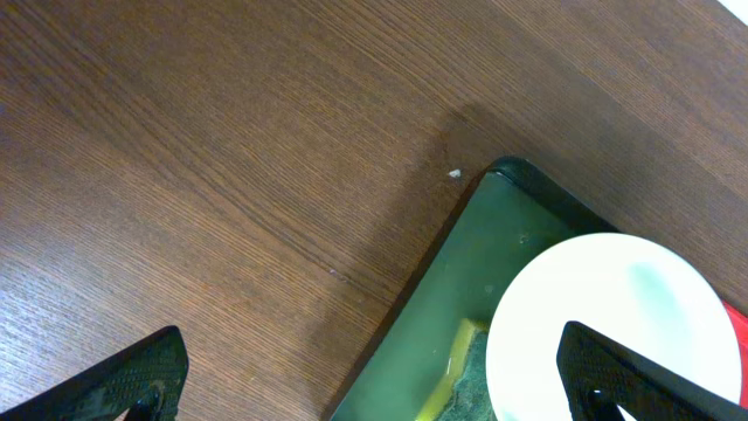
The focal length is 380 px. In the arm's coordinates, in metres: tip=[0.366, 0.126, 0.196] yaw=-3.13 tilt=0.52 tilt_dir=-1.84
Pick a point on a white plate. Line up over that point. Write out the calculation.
White plate: at (609, 281)
Where the gripper would land: (332, 266)
Error right in the image ≈ 0.232 m
Error up in the image ≈ -0.014 m
Image right, in the arm's axes = (cos(yaw), sin(yaw)) = (cos(-3.13), sin(-3.13)) = (-1.000, -0.012)
Image up, in the arm's axes = (-sin(yaw), cos(yaw)) = (0.012, -1.000)
Move = error right × image right + error up × image up = 0.232 × (-1.000, -0.012) + (-0.014) × (0.012, -1.000) = (-0.232, 0.011) m
Goal = tip + move = (0.366, 0.126) + (-0.232, 0.011) = (0.134, 0.137) m
Length of the move = √((-0.232)² + 0.011²) = 0.232 m
Lined up to begin with (within 0.02 m)? 0.232 ≥ 0.02, so no
